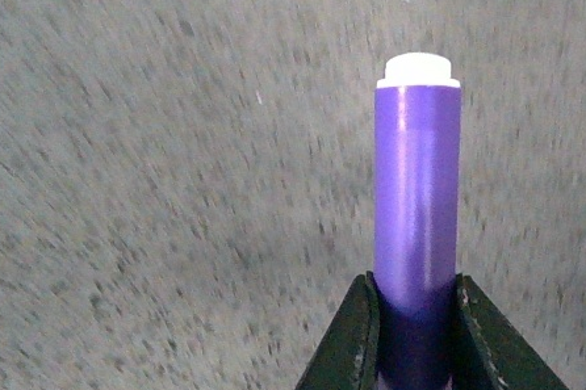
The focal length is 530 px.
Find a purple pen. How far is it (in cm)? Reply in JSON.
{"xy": [418, 93], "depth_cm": 8.9}
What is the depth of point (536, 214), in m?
0.173
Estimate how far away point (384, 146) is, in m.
0.092
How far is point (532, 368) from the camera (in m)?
0.073
